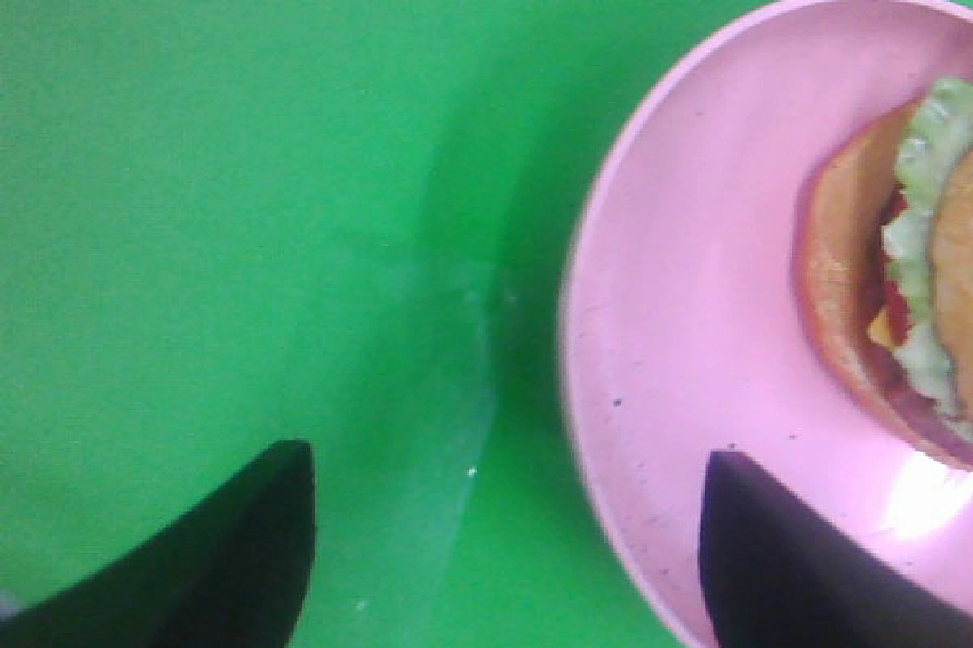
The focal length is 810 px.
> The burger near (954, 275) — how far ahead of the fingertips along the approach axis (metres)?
I'd say 0.087 metres.
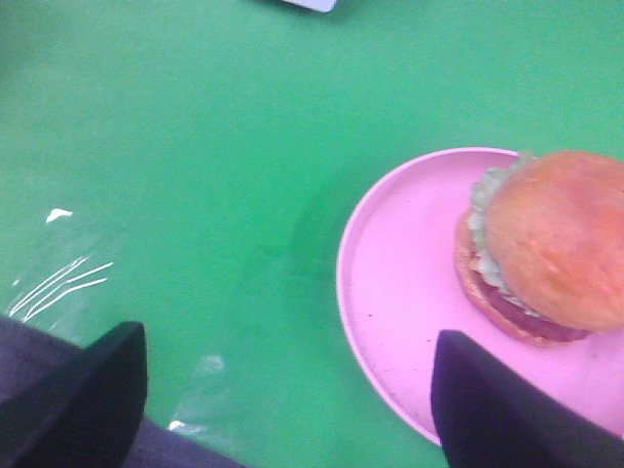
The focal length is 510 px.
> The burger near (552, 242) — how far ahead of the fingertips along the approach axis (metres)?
I'd say 0.130 metres.
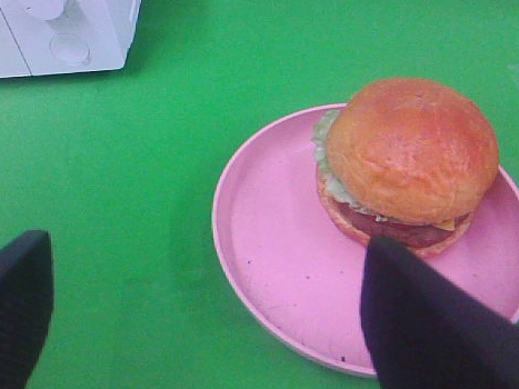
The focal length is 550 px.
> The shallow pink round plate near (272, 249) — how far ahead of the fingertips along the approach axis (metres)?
I'd say 0.240 metres.
